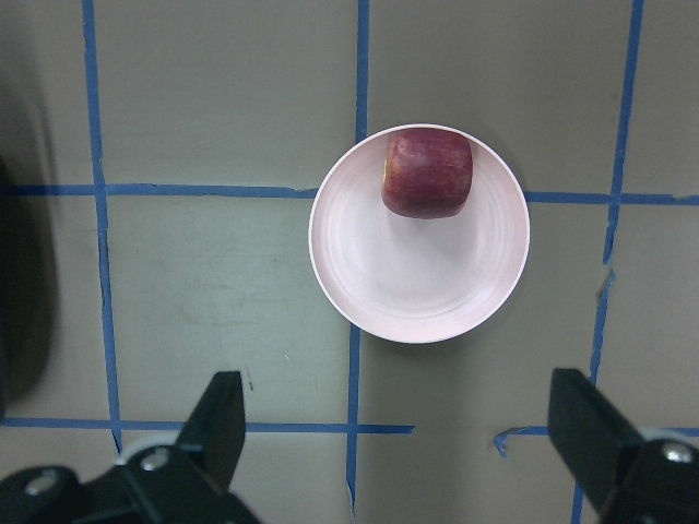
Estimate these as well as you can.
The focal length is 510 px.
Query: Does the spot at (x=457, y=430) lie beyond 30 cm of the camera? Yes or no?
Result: yes
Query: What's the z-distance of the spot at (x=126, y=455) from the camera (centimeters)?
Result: 52.0 cm
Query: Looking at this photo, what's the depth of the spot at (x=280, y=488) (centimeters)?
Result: 52.9 cm
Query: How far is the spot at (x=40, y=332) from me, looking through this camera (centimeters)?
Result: 49.5 cm
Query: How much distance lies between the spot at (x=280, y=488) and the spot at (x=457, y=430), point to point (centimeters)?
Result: 19.2 cm
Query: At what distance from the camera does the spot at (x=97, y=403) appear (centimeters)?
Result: 50.9 cm
